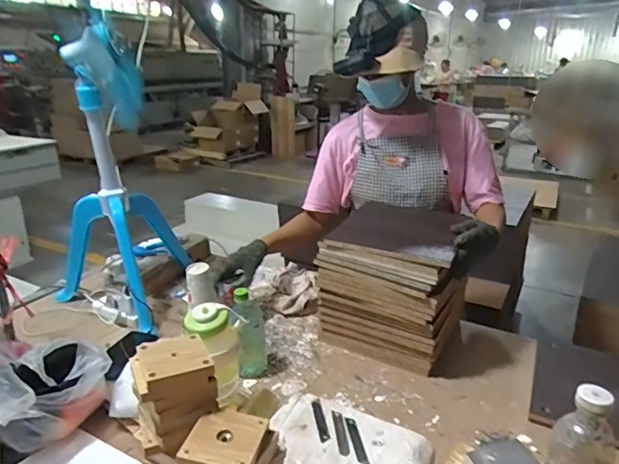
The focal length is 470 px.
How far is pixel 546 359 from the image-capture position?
41.98 inches

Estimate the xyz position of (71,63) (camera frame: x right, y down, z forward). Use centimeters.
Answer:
(-51.9, -36.8, 102.9)

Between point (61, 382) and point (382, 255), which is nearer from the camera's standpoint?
point (61, 382)

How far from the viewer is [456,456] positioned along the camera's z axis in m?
0.76

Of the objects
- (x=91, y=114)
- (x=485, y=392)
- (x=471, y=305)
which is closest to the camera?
(x=485, y=392)

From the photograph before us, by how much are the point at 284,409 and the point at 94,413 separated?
372 mm

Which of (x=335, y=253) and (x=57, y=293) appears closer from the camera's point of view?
(x=335, y=253)

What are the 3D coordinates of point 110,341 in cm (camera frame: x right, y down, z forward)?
(-48.0, 26.4, 113.6)

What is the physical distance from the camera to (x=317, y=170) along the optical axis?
53.88 inches

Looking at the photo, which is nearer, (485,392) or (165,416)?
(165,416)

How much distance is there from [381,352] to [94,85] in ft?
3.05

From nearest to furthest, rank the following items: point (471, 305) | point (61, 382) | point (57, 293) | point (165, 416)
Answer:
1. point (165, 416)
2. point (61, 382)
3. point (57, 293)
4. point (471, 305)

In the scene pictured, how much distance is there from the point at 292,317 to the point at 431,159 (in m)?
0.57

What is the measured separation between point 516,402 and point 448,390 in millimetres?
136

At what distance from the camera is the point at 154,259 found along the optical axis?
4.786 feet

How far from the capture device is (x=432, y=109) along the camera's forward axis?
129.1cm

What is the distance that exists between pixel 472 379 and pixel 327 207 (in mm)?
621

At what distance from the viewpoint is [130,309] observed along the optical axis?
1.23m

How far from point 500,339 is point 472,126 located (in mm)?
576

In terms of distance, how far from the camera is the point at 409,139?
4.266ft

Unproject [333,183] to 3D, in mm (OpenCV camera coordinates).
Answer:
(70, -141, 1381)

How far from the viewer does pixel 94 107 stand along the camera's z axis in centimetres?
113.9

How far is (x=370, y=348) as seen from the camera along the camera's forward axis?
1080mm
